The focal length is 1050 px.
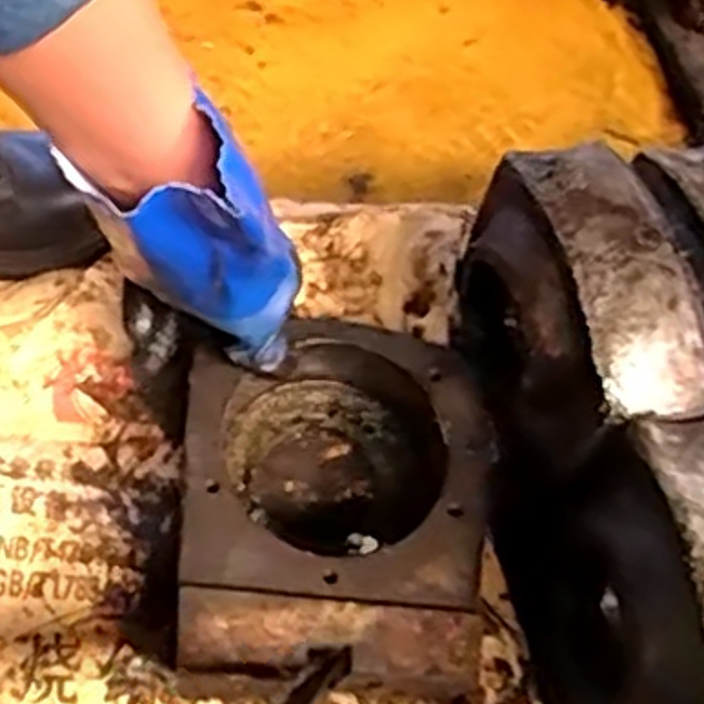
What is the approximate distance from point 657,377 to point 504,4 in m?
0.461

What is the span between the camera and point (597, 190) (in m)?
0.539

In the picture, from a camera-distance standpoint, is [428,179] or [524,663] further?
[428,179]

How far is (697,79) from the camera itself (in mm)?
806

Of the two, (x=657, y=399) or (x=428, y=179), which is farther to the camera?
(x=428, y=179)

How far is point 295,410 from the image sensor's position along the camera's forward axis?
630 millimetres

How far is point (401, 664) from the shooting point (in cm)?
51.3

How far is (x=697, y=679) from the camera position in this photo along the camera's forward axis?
17.29 inches

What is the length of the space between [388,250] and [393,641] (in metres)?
0.257

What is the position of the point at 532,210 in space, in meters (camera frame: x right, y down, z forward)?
(0.089, -0.071, 0.535)

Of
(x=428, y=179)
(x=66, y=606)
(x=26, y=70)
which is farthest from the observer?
(x=428, y=179)

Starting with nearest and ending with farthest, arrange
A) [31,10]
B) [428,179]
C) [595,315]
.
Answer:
[31,10] → [595,315] → [428,179]

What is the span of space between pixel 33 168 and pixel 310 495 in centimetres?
26.7

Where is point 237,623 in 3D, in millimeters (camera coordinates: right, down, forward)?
(-55, 129, 511)

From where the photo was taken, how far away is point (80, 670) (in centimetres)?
55.6

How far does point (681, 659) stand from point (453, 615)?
115 mm

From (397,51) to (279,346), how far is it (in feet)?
1.151

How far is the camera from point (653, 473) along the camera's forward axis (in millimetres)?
475

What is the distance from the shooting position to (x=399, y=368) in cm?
59.1

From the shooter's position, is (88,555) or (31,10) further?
(88,555)

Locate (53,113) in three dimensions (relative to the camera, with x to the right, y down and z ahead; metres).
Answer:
(-0.119, -0.095, 0.406)

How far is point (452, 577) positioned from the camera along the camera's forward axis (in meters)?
0.544

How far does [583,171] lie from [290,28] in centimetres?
36.3
